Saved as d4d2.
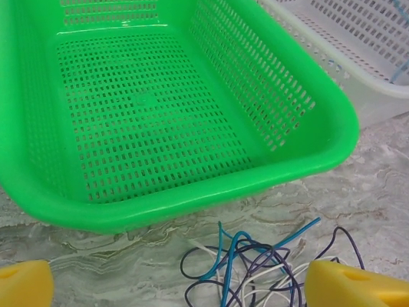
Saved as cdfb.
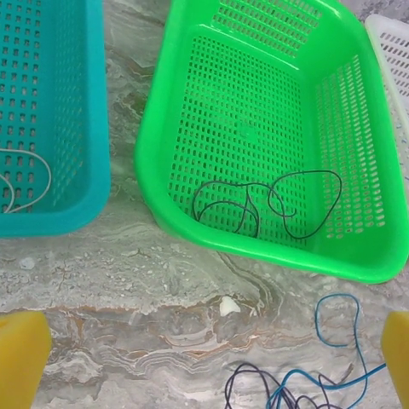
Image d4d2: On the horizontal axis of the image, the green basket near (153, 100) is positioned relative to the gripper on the left.
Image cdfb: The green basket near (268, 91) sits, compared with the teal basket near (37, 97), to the right in the photo.
